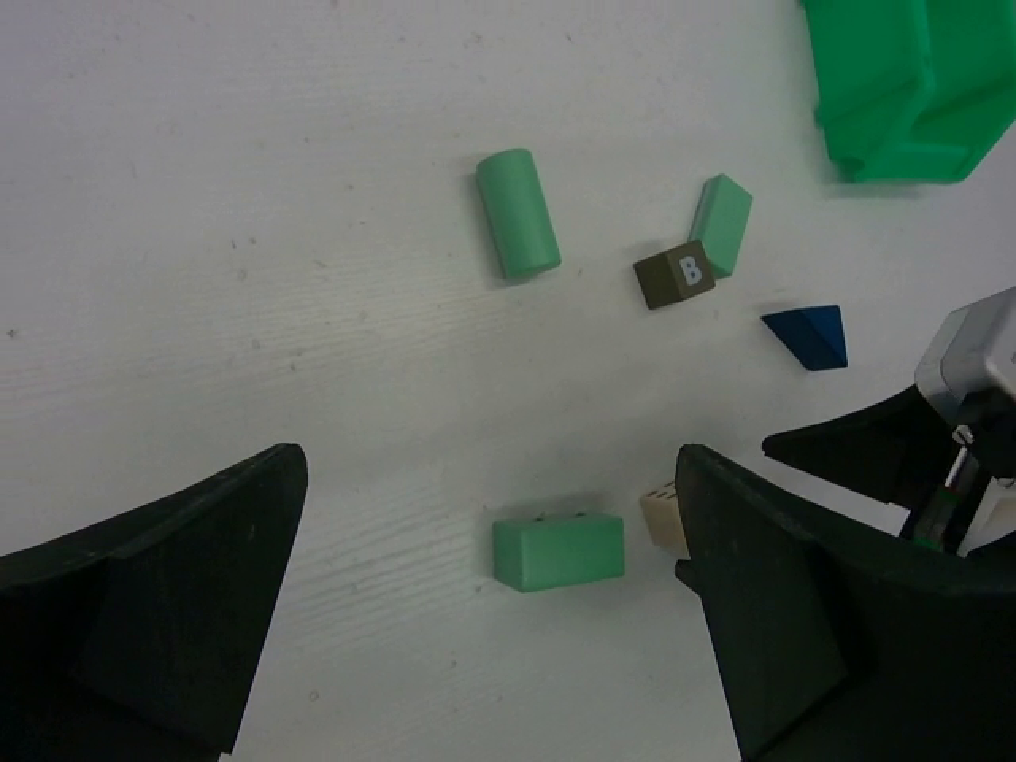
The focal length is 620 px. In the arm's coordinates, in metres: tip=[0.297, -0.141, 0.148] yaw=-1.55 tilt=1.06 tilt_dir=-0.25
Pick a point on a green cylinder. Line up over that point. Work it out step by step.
Green cylinder: pixel (505, 175)
Going straight down, the gripper lands at: (359, 485)
Offset right in the image ≈ 0.058 m
Offset up in the image ≈ 0.149 m
Image right, in the arm's axes = (cos(yaw), sin(yaw)) = (cos(-1.55), sin(-1.55)) = (0.021, -1.000)
Image up, in the arm's axes = (-sin(yaw), cos(yaw)) = (1.000, 0.021)
Move = offset right × image right + offset up × image up = 0.058 × (0.021, -1.000) + 0.149 × (1.000, 0.021) = (0.150, -0.055) m
Target = tip + move = (0.297, -0.141) + (0.150, -0.055) = (0.447, -0.196) m
Length of the move = √(0.150² + (-0.055)²) = 0.160 m
Lined up before moving (within 0.02 m)? 0.160 ≥ 0.02, so no
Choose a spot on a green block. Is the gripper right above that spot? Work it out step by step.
Green block: pixel (542, 554)
Going straight down, the gripper lands at: (359, 485)
Offset right in the image ≈ 0.078 m
Offset up in the image ≈ -0.031 m
Image right, in the arm's axes = (cos(yaw), sin(yaw)) = (cos(-1.55), sin(-1.55)) = (0.021, -1.000)
Image up, in the arm's axes = (-sin(yaw), cos(yaw)) = (1.000, 0.021)
Move = offset right × image right + offset up × image up = 0.078 × (0.021, -1.000) + (-0.031) × (1.000, 0.021) = (-0.029, -0.079) m
Target = tip + move = (0.297, -0.141) + (-0.029, -0.079) = (0.268, -0.220) m
Length of the move = √((-0.029)² + (-0.079)²) = 0.084 m
Lined up (within 0.02 m)? 0.084 ≥ 0.02, so no
